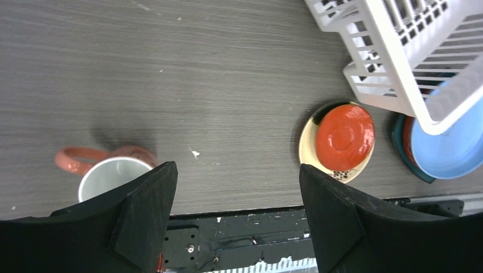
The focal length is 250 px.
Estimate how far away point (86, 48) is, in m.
0.304
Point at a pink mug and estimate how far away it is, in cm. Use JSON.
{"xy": [111, 163], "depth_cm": 25.6}
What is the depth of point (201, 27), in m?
0.337
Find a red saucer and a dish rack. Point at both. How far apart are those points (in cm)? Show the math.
Red saucer: pixel (344, 140), depth: about 42.2 cm
Dish rack: pixel (413, 39), depth: about 42.6 cm
Difference across the image: about 21.6 cm
Depth difference = 42.6 - 42.2 = 0.4 cm
Straight-line distance = sqrt(difference across the image^2 + depth difference^2) = sqrt(21.6^2 + 0.4^2) = 21.6 cm
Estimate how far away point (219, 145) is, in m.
0.380
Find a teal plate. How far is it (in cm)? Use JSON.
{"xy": [396, 133], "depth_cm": 44.9}
